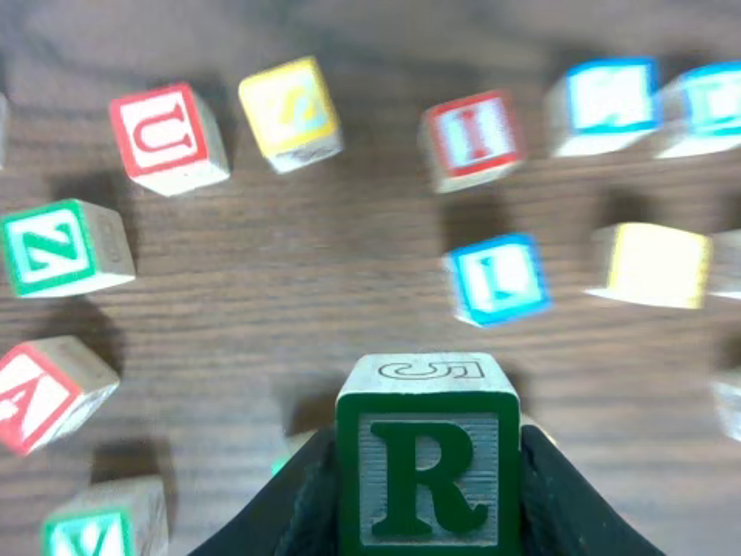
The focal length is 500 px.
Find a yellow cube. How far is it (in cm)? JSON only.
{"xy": [284, 98], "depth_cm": 19.0}
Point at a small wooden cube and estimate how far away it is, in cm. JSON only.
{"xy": [51, 380], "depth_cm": 17.9}
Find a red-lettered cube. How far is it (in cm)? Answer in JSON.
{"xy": [167, 136], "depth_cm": 18.5}
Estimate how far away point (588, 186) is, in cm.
23.2
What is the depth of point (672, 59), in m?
0.238
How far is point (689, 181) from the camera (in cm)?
23.7
